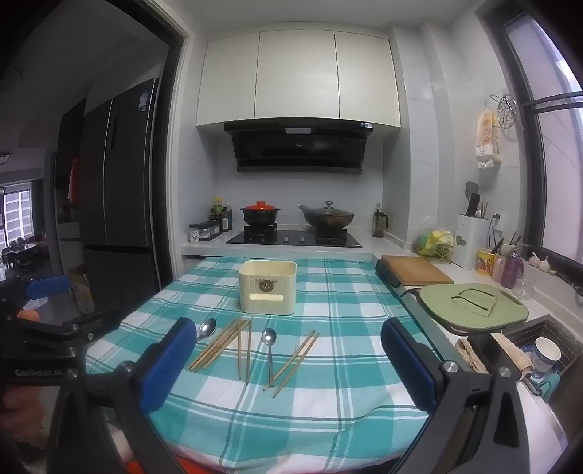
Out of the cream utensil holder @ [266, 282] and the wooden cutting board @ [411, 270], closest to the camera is the cream utensil holder.
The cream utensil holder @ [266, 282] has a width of 6.1 in.
